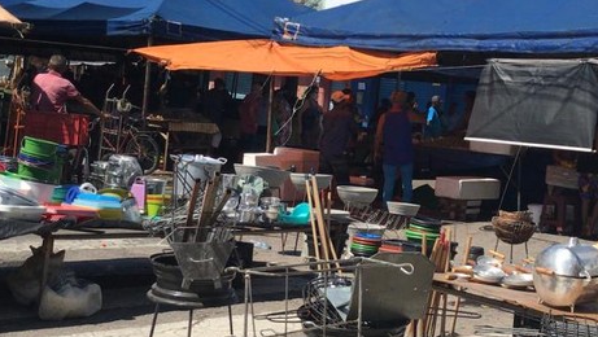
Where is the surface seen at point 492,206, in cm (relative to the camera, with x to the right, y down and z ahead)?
(328, 65, 1696)

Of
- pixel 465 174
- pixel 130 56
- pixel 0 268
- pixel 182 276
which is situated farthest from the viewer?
pixel 130 56

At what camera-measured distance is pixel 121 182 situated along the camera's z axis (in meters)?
10.6

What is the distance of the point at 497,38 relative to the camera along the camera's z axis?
14.6m

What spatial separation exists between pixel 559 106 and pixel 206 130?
6.78 m

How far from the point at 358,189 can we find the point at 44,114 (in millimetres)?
4538

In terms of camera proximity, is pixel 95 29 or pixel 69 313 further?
pixel 95 29

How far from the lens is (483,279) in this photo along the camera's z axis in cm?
697

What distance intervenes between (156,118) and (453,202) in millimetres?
5354

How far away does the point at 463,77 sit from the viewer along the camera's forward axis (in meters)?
22.3

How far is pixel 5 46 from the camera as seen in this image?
71.9 ft

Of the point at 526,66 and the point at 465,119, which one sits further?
the point at 465,119

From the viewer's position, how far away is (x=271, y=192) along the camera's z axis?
1018 cm

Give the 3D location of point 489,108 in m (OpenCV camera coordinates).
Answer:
(2.88, -0.91, 15.12)

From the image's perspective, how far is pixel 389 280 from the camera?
4769 mm

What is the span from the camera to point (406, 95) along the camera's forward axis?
15.8 meters

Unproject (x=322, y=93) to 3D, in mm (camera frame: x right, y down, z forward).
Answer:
(606, -1916, 25904)

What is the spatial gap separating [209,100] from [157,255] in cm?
1446

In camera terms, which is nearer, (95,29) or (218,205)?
(218,205)

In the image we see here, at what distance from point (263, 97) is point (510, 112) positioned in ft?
21.2

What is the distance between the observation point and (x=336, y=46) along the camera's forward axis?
16698mm

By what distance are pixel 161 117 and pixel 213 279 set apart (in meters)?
12.4

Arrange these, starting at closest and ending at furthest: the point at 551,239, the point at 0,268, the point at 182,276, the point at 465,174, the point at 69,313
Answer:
the point at 182,276 → the point at 69,313 → the point at 0,268 → the point at 551,239 → the point at 465,174
